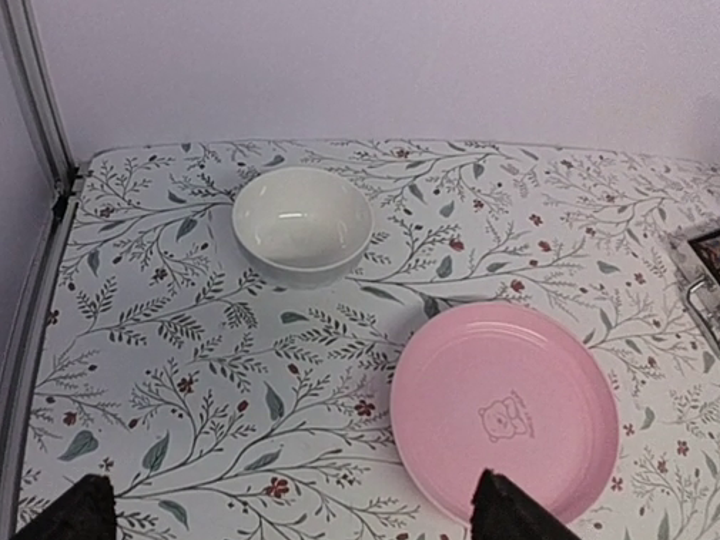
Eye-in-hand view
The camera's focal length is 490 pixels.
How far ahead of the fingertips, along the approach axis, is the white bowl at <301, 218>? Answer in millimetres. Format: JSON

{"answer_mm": 350}

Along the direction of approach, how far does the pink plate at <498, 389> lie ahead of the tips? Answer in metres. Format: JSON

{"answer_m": 0.217}

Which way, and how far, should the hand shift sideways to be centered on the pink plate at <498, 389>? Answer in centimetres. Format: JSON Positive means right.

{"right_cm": 16.5}

